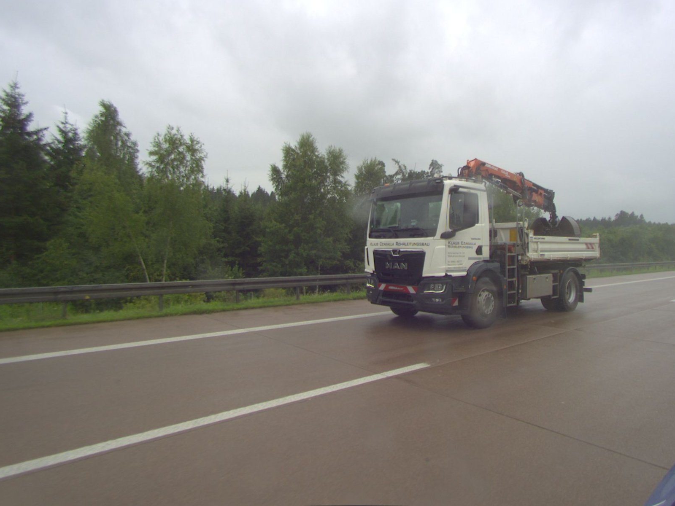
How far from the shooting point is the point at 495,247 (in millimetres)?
8474

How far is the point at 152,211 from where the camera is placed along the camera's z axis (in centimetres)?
2541

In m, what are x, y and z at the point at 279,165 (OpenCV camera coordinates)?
(-4.50, -6.62, 33.32)

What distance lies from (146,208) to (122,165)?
12091mm

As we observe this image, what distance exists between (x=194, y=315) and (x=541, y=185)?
388 inches

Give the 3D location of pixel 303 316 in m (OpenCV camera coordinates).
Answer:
(-0.75, 1.39, 9.60)

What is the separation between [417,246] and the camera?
27.8 feet

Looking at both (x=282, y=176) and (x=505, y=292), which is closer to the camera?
(x=505, y=292)

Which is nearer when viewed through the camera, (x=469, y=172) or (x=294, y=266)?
(x=469, y=172)

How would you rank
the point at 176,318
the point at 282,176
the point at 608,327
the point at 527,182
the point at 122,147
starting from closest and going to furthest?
the point at 608,327 < the point at 176,318 < the point at 527,182 < the point at 282,176 < the point at 122,147

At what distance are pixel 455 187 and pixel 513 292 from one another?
2667 millimetres

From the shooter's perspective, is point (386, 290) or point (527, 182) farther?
point (527, 182)

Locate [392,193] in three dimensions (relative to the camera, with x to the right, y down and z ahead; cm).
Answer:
(121, -124, 908)

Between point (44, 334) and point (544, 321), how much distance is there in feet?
33.5

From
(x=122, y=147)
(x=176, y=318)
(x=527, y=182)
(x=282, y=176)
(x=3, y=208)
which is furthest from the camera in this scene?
(x=122, y=147)

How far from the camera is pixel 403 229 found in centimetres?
865

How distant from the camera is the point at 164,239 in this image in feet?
85.5

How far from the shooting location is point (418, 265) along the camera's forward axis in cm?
838

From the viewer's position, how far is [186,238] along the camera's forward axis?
2538cm

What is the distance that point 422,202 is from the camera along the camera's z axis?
1017cm

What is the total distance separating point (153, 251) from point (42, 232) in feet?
19.7

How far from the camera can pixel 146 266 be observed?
24.7 m

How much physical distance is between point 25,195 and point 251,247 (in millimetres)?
15729
